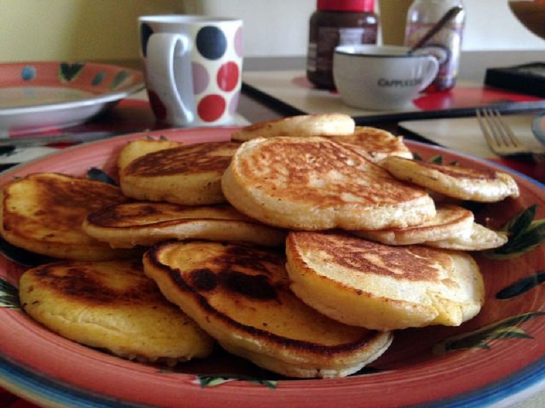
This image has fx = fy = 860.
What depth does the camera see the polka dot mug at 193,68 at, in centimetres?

75.4 cm

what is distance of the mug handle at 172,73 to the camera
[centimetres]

74.2 cm

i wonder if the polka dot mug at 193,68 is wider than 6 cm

yes

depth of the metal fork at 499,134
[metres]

0.738 m

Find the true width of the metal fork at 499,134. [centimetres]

2.3 cm

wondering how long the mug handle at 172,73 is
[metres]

0.082 m

